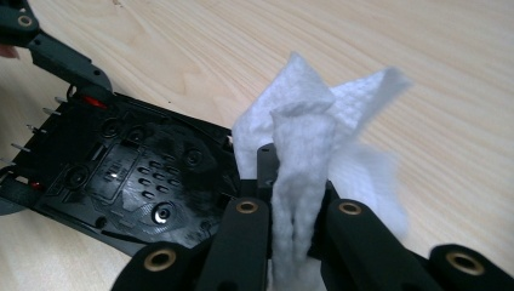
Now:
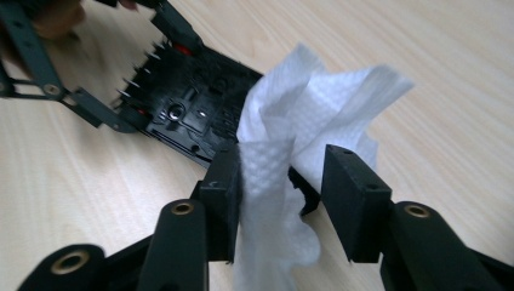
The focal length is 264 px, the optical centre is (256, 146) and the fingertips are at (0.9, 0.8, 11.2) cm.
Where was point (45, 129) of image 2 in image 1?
out of view
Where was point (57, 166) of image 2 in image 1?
out of view
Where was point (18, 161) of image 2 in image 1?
out of view
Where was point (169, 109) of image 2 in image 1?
[68, 175]
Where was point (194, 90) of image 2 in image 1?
[102, 146]
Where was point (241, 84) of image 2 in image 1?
[162, 131]
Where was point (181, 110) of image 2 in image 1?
[84, 175]
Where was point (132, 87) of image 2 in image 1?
[22, 154]
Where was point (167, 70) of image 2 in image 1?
[69, 127]
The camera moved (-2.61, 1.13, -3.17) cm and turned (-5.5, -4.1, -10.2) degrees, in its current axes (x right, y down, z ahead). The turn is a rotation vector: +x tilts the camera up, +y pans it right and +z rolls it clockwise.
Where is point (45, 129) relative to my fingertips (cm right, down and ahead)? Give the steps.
In image 1: out of view, so can't triangulate
Estimated depth ≈ 18.3 cm
Right of the camera ≈ -14.8 cm
Down from the camera ≈ -1.2 cm
Offset = (right, down, depth) − fingertips = (-14.8, -1.2, 18.3) − (0.9, 0.8, 11.2) = (-15.7, -2.0, 7.1) cm
Between the fingers? no
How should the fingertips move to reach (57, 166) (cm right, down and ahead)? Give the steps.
In image 1: out of view, so can't triangulate
Estimated depth ≈ 17.0 cm
Right of the camera = (x − centre x) × depth ÷ focal length = (57 − 256) × 17.0 ÷ 264 = -12.8 cm
Down from the camera = (y − centre y) × depth ÷ focal length = (166 − 146) × 17.0 ÷ 264 = 1.3 cm
Offset = (right, down, depth) − fingertips = (-12.8, 1.3, 17.0) − (0.9, 0.8, 11.2) = (-13.7, 0.5, 5.8) cm
Between the fingers? no
